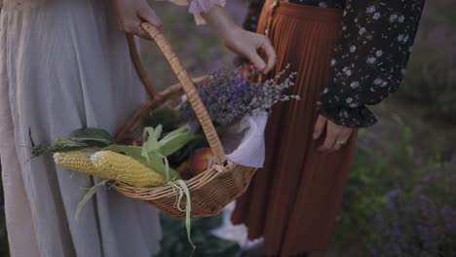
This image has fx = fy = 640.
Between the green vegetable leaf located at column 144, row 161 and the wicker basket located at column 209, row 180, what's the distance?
~0.17 meters
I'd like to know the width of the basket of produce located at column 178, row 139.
~0.46 meters
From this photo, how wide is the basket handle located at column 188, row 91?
~0.02 meters
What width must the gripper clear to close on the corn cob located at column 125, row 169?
~0.05 meters
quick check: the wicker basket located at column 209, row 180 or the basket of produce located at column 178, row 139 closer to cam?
The wicker basket
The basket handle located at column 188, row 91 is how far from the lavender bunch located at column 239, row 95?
~0.20 meters
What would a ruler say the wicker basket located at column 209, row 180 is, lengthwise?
~0.45 meters
